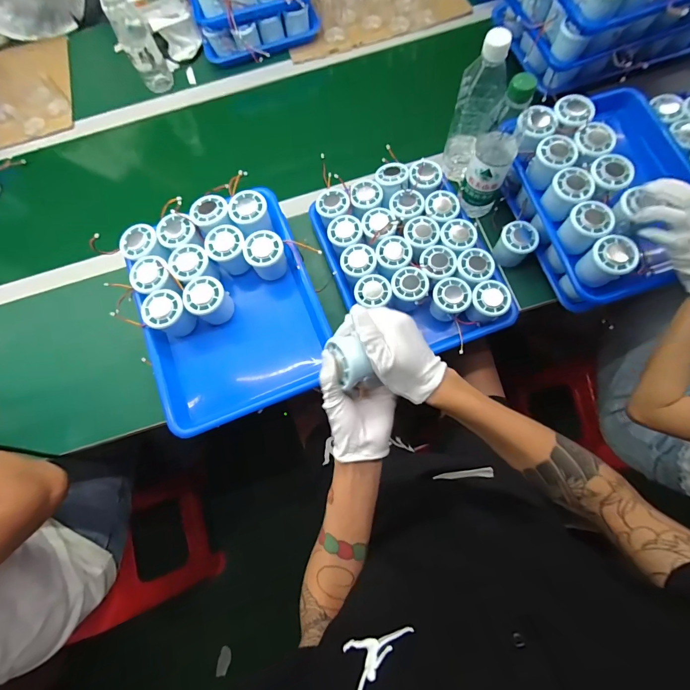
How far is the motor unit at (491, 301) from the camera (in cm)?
55.8
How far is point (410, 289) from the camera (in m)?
0.548
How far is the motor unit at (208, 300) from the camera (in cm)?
52.6
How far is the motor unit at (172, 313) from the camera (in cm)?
52.4
